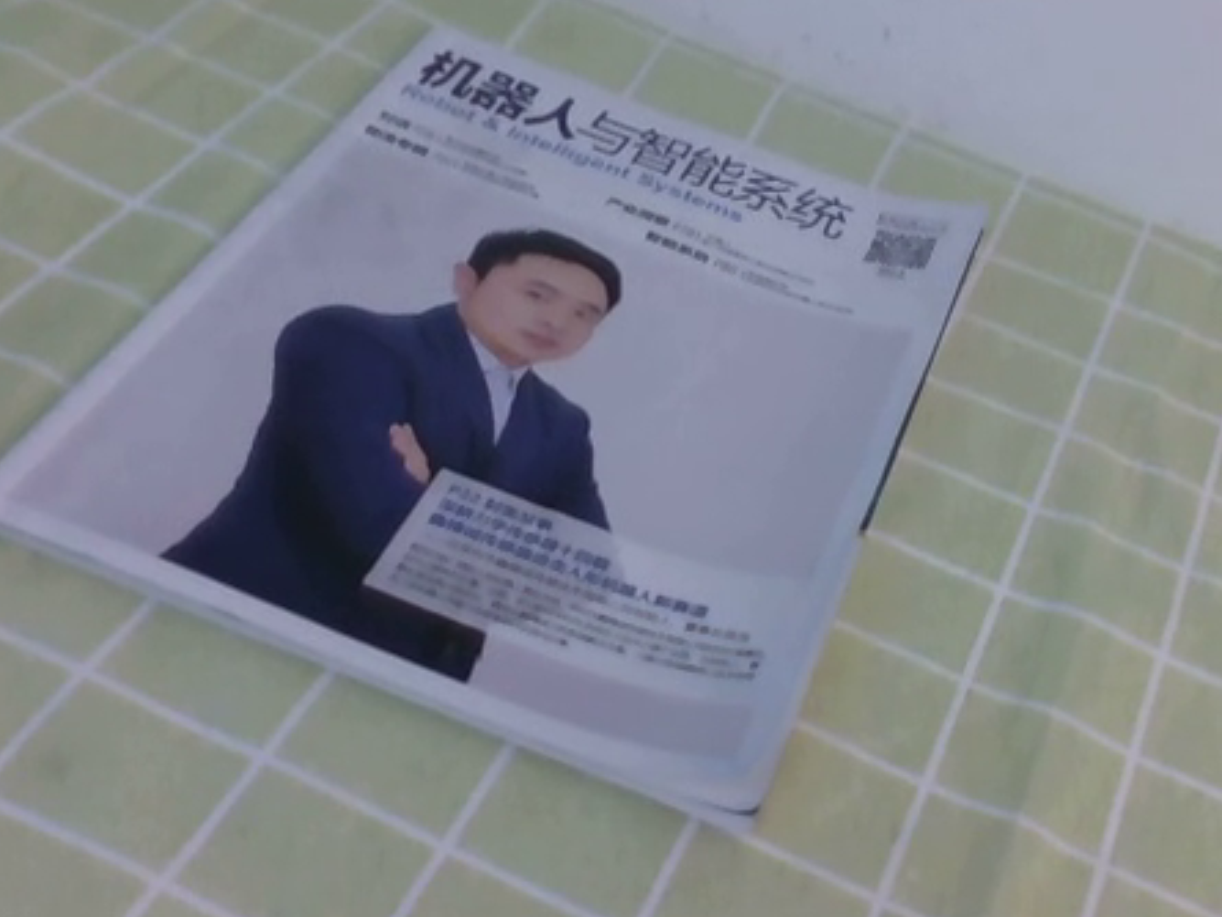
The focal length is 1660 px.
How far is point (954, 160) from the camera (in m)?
0.619
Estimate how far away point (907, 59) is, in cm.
61.6
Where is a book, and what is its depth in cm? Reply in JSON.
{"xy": [517, 421], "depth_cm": 48.3}
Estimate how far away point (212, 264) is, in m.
0.499
